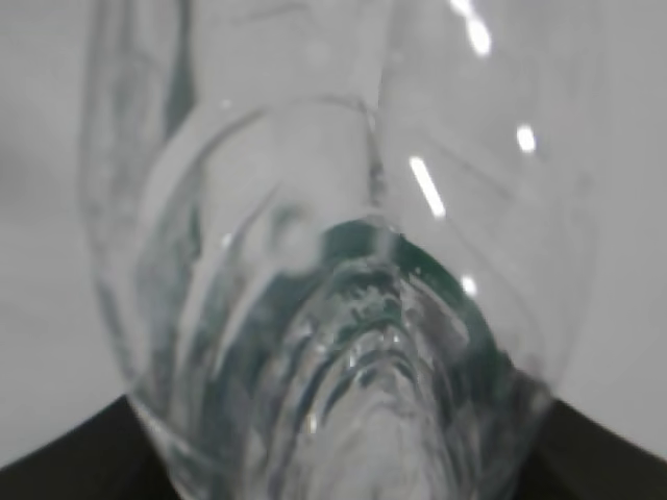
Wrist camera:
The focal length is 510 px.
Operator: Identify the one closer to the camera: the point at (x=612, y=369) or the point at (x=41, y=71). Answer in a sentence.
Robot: Weighing the point at (x=612, y=369) against the point at (x=41, y=71) for camera distance, the nearer is the point at (x=41, y=71).
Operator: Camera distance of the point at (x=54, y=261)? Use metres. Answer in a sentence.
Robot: Looking through the camera, the point at (x=54, y=261) is about 0.219 m away.
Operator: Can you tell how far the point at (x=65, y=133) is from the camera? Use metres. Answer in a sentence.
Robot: Along the camera's viewing axis, the point at (x=65, y=133) is 0.222 m out.
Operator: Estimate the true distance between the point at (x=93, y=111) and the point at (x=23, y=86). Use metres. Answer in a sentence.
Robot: Taking depth into account, the point at (x=93, y=111) and the point at (x=23, y=86) are 0.028 m apart.
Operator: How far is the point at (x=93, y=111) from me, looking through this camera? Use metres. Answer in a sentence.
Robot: The photo places the point at (x=93, y=111) at a depth of 0.225 m.
